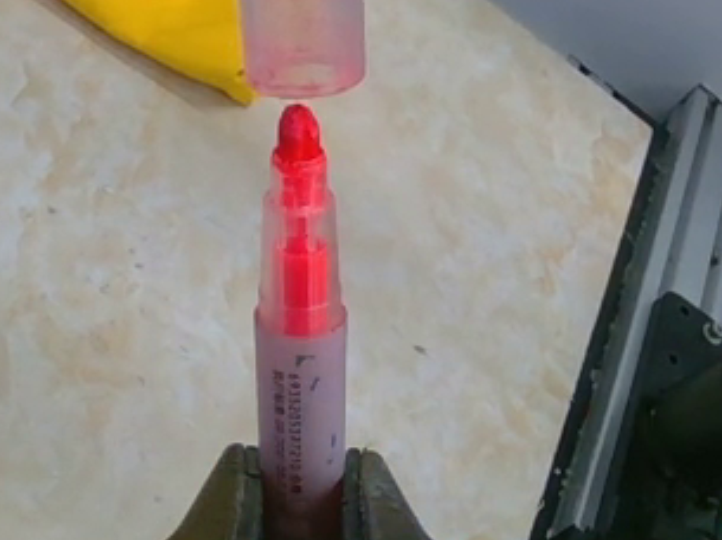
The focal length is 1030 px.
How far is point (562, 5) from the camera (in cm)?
69.4
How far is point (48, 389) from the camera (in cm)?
39.8
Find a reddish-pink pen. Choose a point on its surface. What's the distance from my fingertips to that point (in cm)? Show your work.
Where the fingertips would meet: at (305, 477), depth ≈ 14.9 cm
Reddish-pink pen: at (299, 313), depth ≈ 11.6 cm
Ahead = object depth - fingertip depth = 11.6 - 14.9 = -3.3 cm
Right of the fingertips ≈ -0.1 cm
Down from the fingertips ≈ -2.3 cm
Distance = sqrt(ahead^2 + right^2 + down^2) = sqrt((-3.3)^2 + (-0.1)^2 + (-2.3)^2) = 4.0 cm
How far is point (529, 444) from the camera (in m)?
0.499
